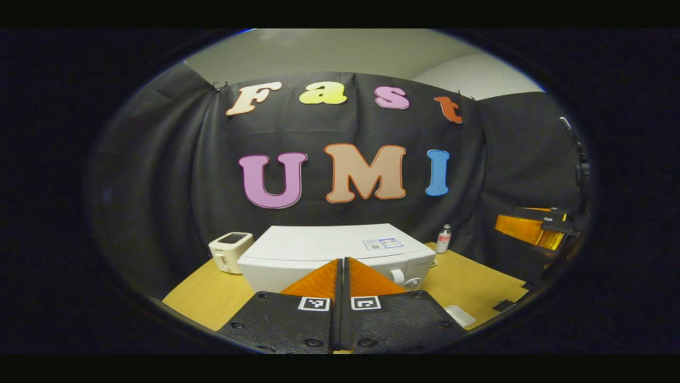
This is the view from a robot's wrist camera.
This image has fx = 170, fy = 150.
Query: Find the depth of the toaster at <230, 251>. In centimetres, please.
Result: ~46.3 cm
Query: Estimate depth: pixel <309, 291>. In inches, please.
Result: ~3.4 in
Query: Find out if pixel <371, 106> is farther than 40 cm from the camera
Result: Yes
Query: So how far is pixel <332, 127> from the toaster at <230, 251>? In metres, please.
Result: ~0.705 m
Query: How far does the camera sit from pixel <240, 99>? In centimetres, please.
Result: ~61.4 cm
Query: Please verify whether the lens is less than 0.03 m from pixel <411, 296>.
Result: No
